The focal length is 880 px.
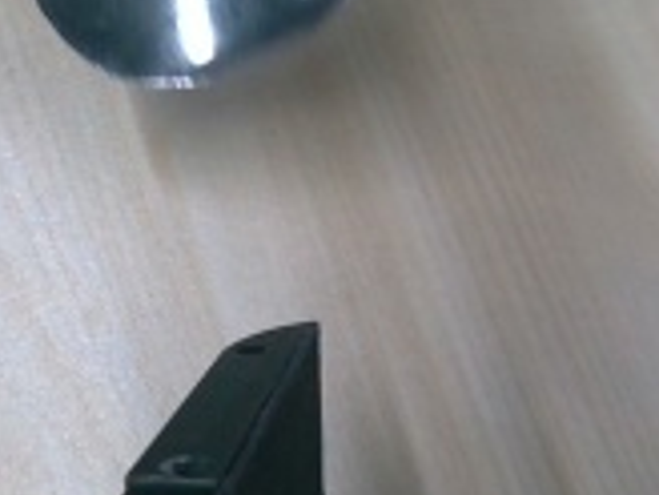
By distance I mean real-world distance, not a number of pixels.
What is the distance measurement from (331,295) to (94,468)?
0.142 feet

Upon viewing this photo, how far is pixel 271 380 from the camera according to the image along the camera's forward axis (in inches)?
3.35

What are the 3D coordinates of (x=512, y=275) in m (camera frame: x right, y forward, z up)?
(0.030, 0.139, -0.005)

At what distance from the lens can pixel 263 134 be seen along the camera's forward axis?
0.15 meters

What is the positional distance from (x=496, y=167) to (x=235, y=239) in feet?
0.15

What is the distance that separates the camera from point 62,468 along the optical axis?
13.1cm

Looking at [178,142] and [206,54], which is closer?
[206,54]

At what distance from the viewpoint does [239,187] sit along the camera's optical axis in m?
0.15

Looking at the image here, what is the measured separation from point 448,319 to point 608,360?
2.7cm

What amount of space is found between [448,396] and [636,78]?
0.219 feet

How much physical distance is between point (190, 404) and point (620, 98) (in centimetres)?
10.2

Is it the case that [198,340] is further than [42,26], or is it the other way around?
[42,26]

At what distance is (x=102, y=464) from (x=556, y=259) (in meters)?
0.08

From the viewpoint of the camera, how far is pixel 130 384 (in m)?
0.14

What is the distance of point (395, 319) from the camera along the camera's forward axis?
0.14m

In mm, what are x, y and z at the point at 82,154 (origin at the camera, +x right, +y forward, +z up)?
(-39, 149, 14)

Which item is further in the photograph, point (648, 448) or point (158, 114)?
point (158, 114)

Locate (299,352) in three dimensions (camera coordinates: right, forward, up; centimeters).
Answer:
(-0.3, 9.1, -1.1)

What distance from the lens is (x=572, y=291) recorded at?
13.8cm

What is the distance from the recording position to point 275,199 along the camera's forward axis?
145 mm

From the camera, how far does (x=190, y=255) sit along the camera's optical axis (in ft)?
0.47
